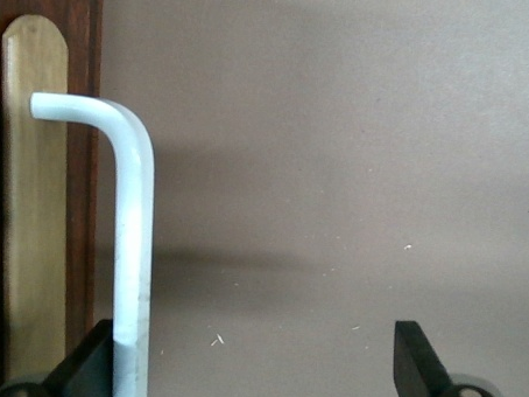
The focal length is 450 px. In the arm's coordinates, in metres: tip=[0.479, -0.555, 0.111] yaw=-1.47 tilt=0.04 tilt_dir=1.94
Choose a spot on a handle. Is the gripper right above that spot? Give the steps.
Handle: at (132, 239)
Going straight down, the gripper lands at: (280, 254)
Error right in the picture ≈ -0.031 m
Error up in the picture ≈ 0.047 m
Picture right, in the arm's axes = (cos(yaw), sin(yaw)) = (cos(-1.47), sin(-1.47)) = (0.101, -0.995)
Picture up, in the arm's axes = (-sin(yaw), cos(yaw)) = (0.995, 0.101)
Move = error right · picture right + error up · picture up = -0.031 · (0.101, -0.995) + 0.047 · (0.995, 0.101) = (0.044, 0.036) m
Goal = tip + move = (0.479, -0.555) + (0.044, 0.036) = (0.523, -0.519) m
Distance to move = √(0.044² + 0.036²) = 0.057 m
Lined up (within 0.02 m)? 0.057 ≥ 0.02, so no
